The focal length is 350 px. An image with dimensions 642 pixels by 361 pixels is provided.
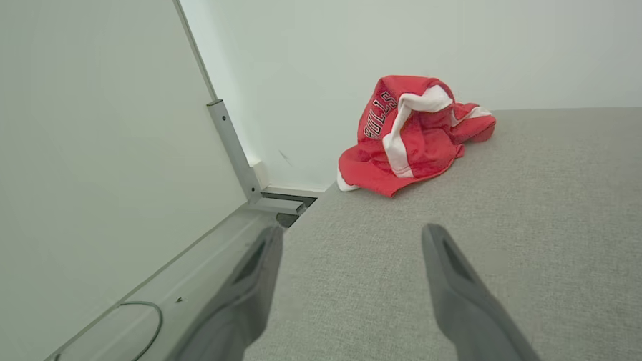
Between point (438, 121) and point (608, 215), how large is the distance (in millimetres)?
199

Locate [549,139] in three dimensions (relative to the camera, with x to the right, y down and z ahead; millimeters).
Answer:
(261, -48, 387)

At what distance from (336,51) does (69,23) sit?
54.0 centimetres

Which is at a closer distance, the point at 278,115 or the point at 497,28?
the point at 497,28

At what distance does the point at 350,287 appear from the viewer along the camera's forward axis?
285 millimetres

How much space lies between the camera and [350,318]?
257mm

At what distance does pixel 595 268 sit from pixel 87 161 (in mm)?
883

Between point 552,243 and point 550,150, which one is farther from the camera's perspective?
point 550,150

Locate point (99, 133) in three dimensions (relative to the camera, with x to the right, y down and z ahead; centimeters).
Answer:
(-47.4, -9.9, 79.1)

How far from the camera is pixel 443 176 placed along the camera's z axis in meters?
0.381

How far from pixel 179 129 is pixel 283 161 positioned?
0.993ft

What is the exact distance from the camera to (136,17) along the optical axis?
33.38 inches

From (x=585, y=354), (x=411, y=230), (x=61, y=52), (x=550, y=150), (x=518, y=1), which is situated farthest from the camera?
(x=61, y=52)

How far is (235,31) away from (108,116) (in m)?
0.388

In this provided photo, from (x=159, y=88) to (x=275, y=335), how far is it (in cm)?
79.6

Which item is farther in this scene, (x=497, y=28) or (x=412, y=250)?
(x=497, y=28)

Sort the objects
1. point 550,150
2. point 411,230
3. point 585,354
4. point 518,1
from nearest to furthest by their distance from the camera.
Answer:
point 585,354, point 411,230, point 550,150, point 518,1

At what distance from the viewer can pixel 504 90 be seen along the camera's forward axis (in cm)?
67.3

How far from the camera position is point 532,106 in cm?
65.6

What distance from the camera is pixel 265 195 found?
1117 millimetres

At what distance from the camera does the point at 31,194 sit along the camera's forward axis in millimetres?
692

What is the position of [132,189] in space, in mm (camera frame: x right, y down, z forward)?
(-441, 24, 844)

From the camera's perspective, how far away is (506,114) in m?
0.498
